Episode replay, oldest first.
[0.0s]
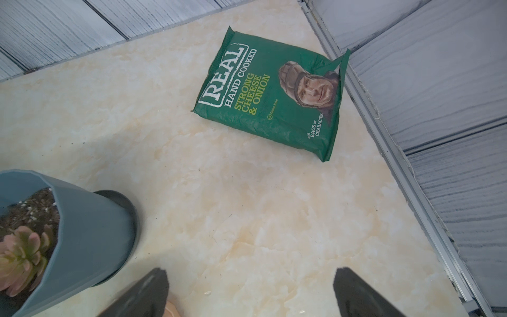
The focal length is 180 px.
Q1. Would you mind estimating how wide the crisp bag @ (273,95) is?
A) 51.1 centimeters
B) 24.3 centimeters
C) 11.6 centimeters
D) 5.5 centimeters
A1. B

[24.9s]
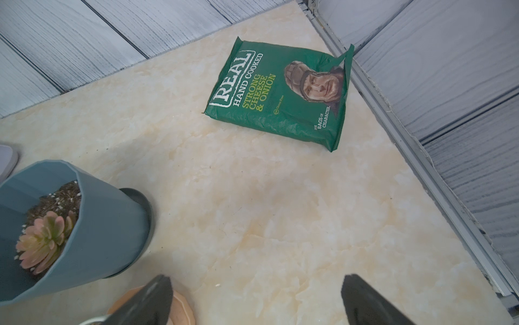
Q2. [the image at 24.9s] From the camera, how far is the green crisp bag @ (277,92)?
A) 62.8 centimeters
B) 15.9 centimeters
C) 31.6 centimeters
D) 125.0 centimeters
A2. C

